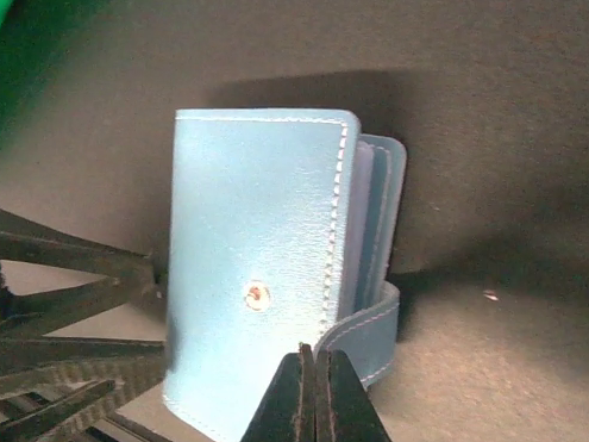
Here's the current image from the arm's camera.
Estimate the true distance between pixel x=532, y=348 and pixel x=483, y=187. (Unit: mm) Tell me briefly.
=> The distance separating pixel x=532, y=348 and pixel x=483, y=187 is roughly 43 millimeters.
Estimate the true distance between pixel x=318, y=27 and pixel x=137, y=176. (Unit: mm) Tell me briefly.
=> The distance separating pixel x=318, y=27 and pixel x=137, y=176 is roughly 98 millimeters.
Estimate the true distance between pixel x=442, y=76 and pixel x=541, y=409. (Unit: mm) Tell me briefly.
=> The distance separating pixel x=442, y=76 and pixel x=541, y=409 is roughly 90 millimeters.
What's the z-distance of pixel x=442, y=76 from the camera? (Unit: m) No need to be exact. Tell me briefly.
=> The depth of pixel x=442, y=76 is 0.12 meters.
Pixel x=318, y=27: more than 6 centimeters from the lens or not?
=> Yes.
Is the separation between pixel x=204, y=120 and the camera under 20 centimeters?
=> Yes.
